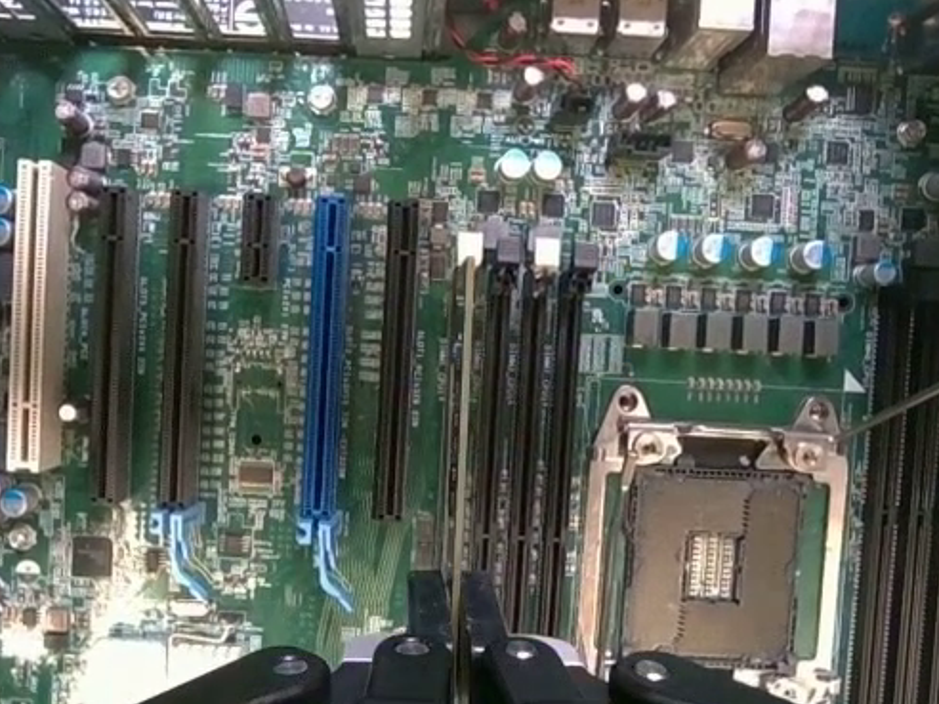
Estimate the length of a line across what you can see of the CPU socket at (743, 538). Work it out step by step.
Actual size ~ 7.6 cm
Endpoints: (585, 527), (842, 546)
Size in pixels = sqrt((842 - 585)**2 + (546 - 527)**2) = 258 px
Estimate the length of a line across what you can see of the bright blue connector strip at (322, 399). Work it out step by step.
Actual size ~ 10.8 cm
Endpoints: (320, 195), (324, 592)
Size in pixels = sqrt((324 - 320)**2 + (592 - 195)**2) = 397 px
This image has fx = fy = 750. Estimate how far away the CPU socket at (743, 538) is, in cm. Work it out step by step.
Distance from the camera = focal length * actual size / size in pixels = 750 * 7.6 / 258 = 22.1 cm
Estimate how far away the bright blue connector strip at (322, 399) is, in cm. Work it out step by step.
Distance from the camera = focal length * actual size / size in pixels = 750 * 10.8 / 397 = 20.4 cm
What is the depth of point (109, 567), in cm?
21.8
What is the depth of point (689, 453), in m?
0.215
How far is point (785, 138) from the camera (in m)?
0.214
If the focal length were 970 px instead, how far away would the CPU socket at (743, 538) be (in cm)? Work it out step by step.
Distance from the camera = focal length * actual size / size in pixels = 970 * 7.6 / 258 = 28.6 cm
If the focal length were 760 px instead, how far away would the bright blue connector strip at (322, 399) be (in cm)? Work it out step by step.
Distance from the camera = focal length * actual size / size in pixels = 760 * 10.8 / 397 = 20.7 cm
